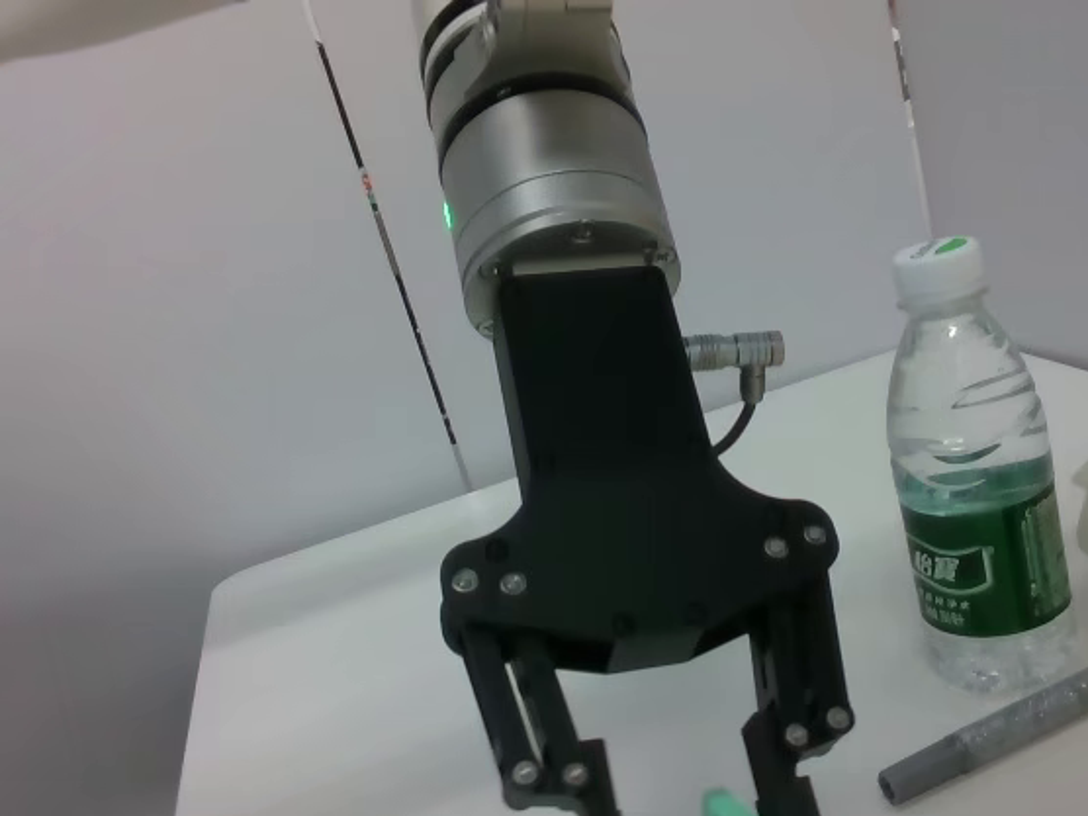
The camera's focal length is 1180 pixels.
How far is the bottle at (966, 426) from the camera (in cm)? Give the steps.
True size ≈ 18.0 cm
Opposite edges: (938, 239), (1006, 692)
Size in pixels = √((1006 − 938)² + (692 − 239)²) = 458 px
Distance from the camera = focal length × true size / size in pixels = 1180 × 18.0 / 458 = 46.4 cm
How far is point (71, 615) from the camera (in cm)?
83.6
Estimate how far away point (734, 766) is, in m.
0.47
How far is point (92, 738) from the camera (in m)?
0.86
